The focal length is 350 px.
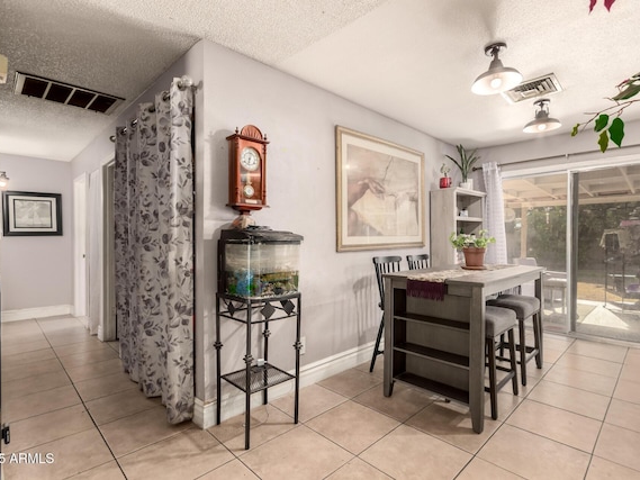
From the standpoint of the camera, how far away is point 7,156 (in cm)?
514

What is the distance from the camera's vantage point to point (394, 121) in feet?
12.3

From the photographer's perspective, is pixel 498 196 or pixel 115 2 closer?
pixel 115 2

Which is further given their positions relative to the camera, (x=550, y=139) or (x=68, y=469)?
(x=550, y=139)

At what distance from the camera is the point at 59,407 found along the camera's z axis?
2.56 meters

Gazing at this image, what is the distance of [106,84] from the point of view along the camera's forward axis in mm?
2935

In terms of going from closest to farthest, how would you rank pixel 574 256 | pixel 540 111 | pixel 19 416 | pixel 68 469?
pixel 68 469, pixel 19 416, pixel 540 111, pixel 574 256

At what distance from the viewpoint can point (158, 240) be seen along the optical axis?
2493mm

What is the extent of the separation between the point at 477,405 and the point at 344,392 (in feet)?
3.22

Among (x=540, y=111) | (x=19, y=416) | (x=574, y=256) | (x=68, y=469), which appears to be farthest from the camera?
(x=574, y=256)

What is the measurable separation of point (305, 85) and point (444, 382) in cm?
252

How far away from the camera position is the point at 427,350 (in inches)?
98.9

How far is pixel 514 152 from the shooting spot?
14.9ft

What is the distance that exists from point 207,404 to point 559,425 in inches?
88.0

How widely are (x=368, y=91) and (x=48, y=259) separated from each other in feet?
17.3

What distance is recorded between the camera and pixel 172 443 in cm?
210

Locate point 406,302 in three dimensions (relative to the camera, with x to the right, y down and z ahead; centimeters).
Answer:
(68, 49, 272)

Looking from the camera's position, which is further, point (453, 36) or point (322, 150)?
point (322, 150)

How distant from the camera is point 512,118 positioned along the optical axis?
365 centimetres

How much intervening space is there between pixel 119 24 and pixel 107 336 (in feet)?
10.8

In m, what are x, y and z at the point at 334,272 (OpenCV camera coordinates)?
(0.13, 0.28, 3.07)

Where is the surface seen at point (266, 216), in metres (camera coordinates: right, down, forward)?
(-0.39, -0.17, 2.57)

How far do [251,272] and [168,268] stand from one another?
584mm
